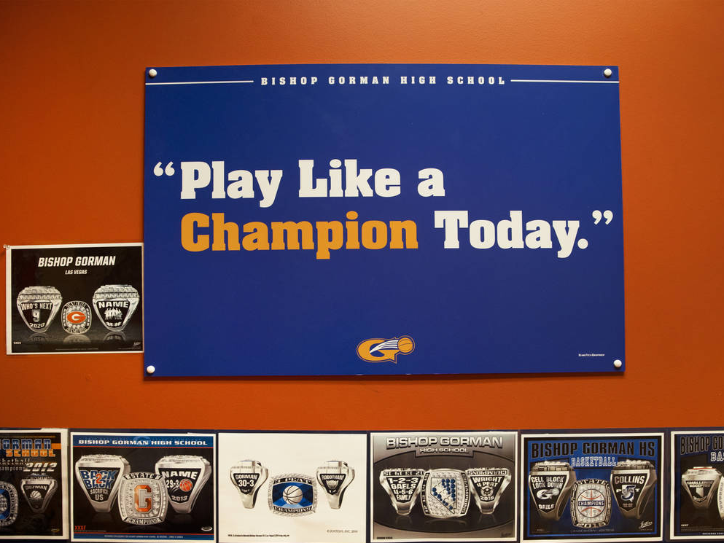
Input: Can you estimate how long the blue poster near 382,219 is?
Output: Maybe 0.917 meters.
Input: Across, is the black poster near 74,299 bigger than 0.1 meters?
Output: Yes.
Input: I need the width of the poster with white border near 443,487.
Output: Something like 0.280 meters.
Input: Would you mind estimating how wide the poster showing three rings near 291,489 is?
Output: Best guess: 0.284 meters.
